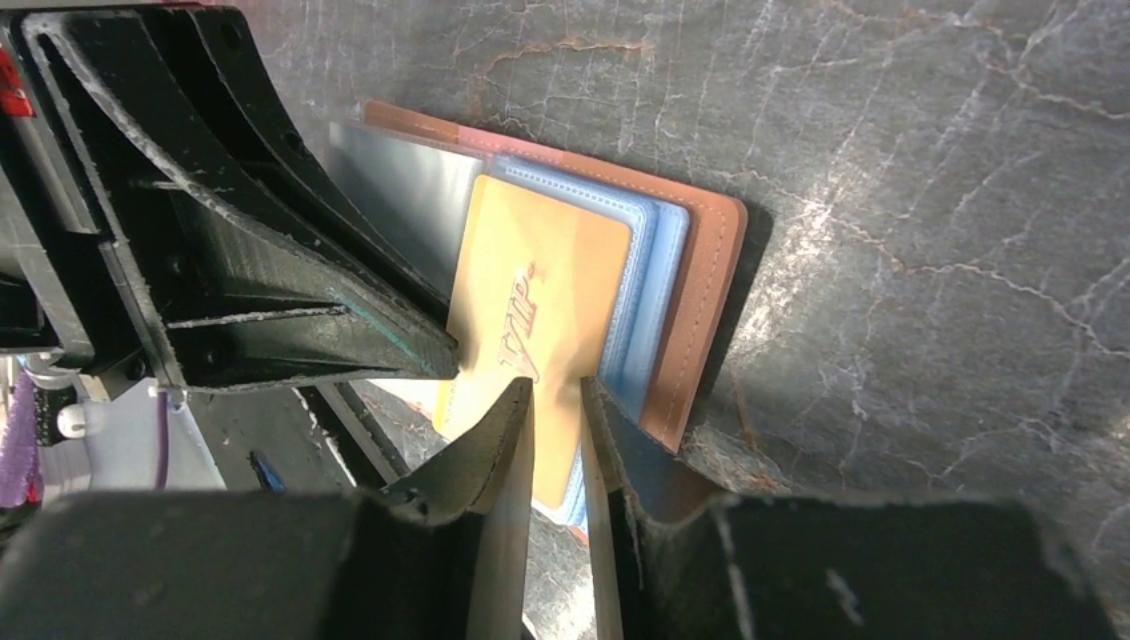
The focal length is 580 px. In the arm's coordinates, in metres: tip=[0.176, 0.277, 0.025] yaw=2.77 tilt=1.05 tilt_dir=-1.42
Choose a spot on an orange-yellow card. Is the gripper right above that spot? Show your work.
Orange-yellow card: pixel (540, 287)
Where the gripper would land: (572, 385)
Error right in the image ≈ -0.008 m
Error up in the image ≈ 0.026 m
Image right, in the arm's axes = (cos(yaw), sin(yaw)) = (cos(2.77), sin(2.77)) = (-0.932, 0.363)
Image up, in the arm's axes = (-sin(yaw), cos(yaw)) = (-0.363, -0.932)
Move = error right × image right + error up × image up = -0.008 × (-0.932, 0.363) + 0.026 × (-0.363, -0.932) = (-0.002, -0.027) m
Goal = tip + move = (0.176, 0.277) + (-0.002, -0.027) = (0.174, 0.250) m
Length of the move = √((-0.002)² + (-0.027)²) = 0.027 m
Lined up (within 0.02 m)? 0.027 ≥ 0.02, so no
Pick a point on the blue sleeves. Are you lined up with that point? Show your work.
Blue sleeves: pixel (656, 267)
Where the gripper would land: (572, 385)
Error right in the image ≈ 0.026 m
Error up in the image ≈ 0.030 m
Image right, in the arm's axes = (cos(yaw), sin(yaw)) = (cos(2.77), sin(2.77)) = (-0.932, 0.363)
Image up, in the arm's axes = (-sin(yaw), cos(yaw)) = (-0.363, -0.932)
Move = error right × image right + error up × image up = 0.026 × (-0.932, 0.363) + 0.030 × (-0.363, -0.932) = (-0.035, -0.019) m
Goal = tip + move = (0.176, 0.277) + (-0.035, -0.019) = (0.141, 0.258) m
Length of the move = √((-0.035)² + (-0.019)²) = 0.040 m
Lined up (within 0.02 m)? 0.040 ≥ 0.02, so no
